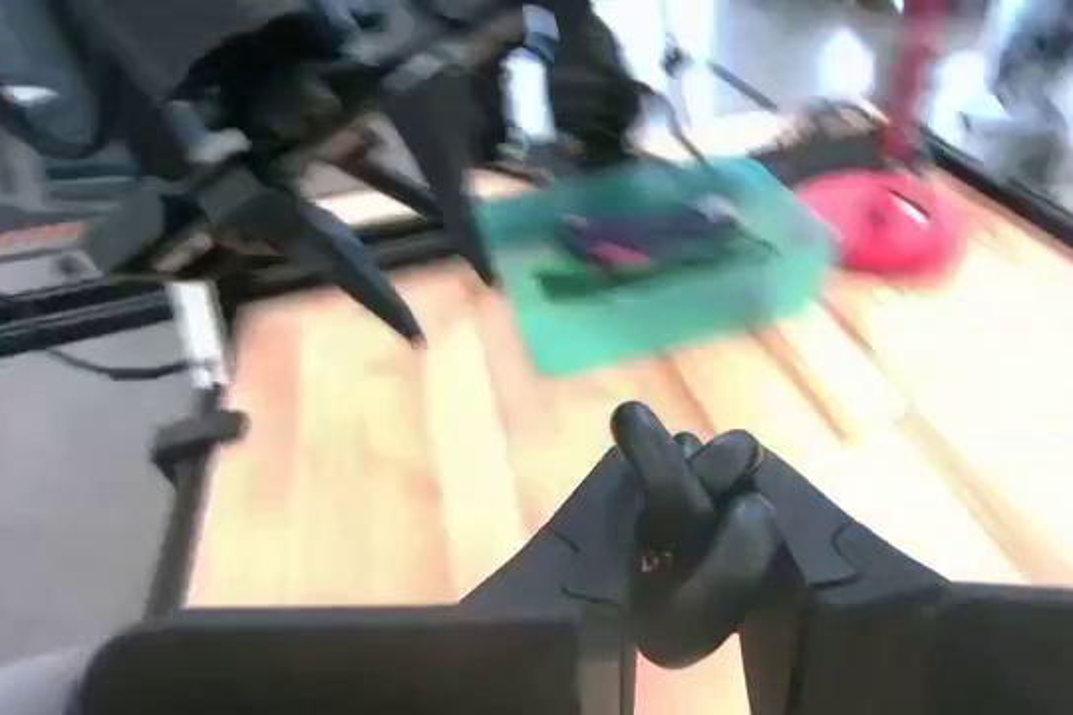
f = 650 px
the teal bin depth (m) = 0.454
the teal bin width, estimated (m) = 0.264
